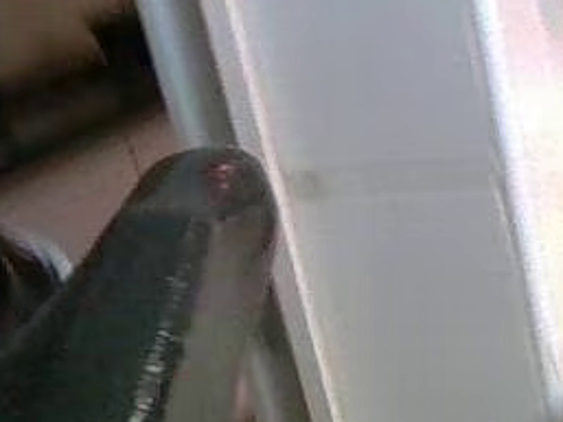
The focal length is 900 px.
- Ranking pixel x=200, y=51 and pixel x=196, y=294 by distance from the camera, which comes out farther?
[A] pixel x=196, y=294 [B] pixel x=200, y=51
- [B] pixel x=200, y=51
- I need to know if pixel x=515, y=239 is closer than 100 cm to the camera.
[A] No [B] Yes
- [B] Yes
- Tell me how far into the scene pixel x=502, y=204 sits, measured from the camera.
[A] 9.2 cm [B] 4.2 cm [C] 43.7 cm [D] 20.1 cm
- [C] 43.7 cm
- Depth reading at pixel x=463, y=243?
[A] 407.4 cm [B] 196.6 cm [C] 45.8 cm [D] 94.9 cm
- [C] 45.8 cm
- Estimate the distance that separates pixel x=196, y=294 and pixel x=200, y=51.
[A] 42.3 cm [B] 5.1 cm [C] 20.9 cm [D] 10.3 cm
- [A] 42.3 cm
